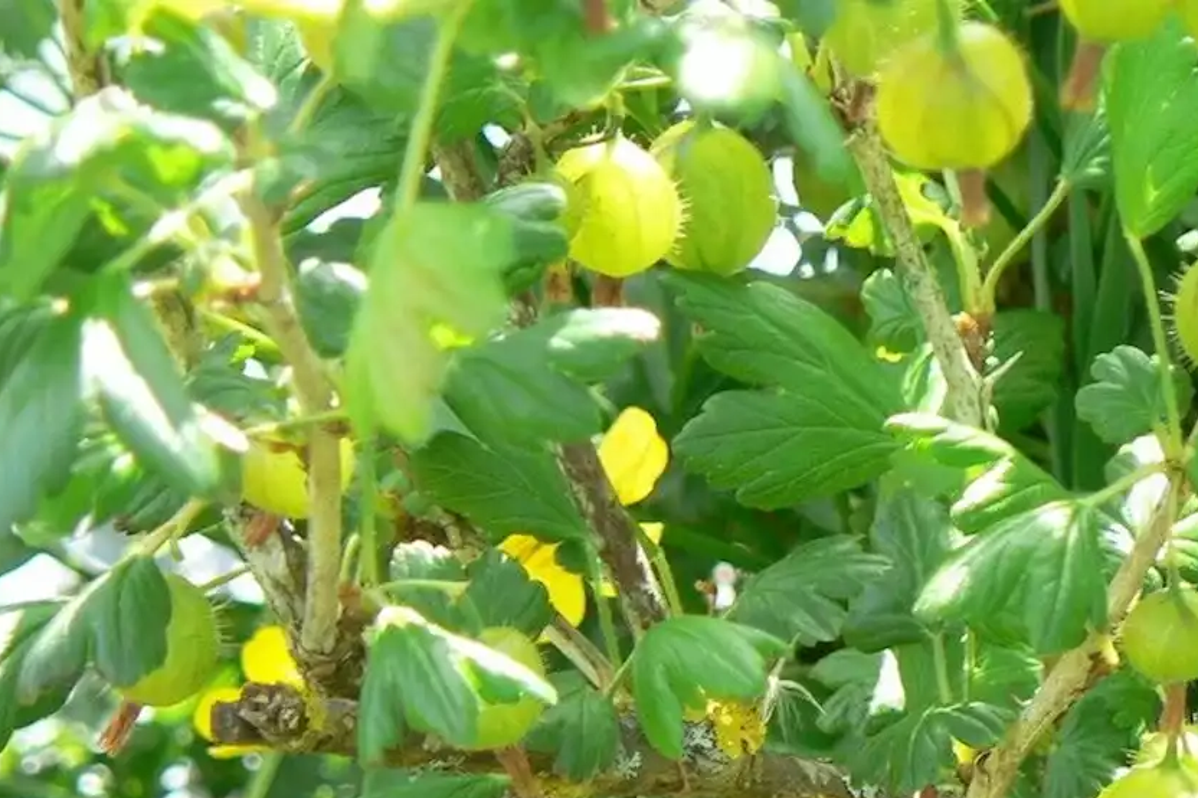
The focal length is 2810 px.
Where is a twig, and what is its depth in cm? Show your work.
Pixel: (917, 278)
Endpoints: (858, 124), (976, 427)
Apparent span = √((976 - 858)² + (427 - 124)²) = 325 px
Physical span ≈ 3.3 cm
Depth = focal length · physical span / apparent span = 2810 · 3.3 / 325 = 28.5 cm
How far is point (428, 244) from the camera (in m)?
0.219
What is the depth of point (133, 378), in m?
0.223
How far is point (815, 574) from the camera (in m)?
0.303
